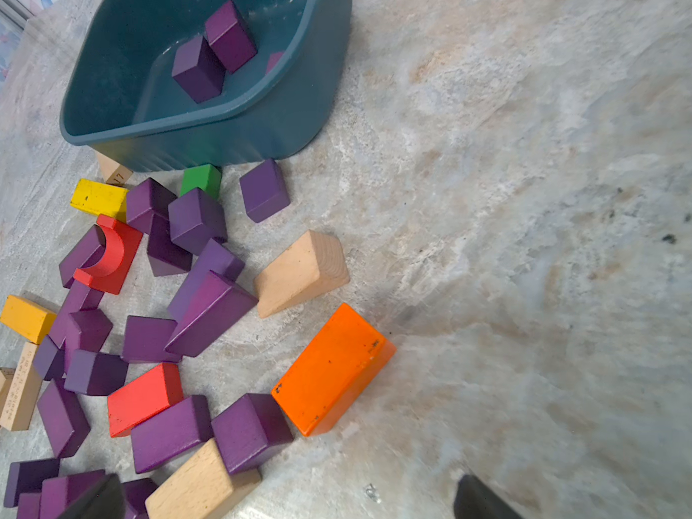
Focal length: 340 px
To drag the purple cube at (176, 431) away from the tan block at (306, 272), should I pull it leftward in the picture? Yes
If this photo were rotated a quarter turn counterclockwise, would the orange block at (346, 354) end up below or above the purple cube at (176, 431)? Above
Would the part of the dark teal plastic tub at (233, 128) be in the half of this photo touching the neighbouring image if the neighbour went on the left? Yes
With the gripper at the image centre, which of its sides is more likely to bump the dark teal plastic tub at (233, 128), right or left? Left
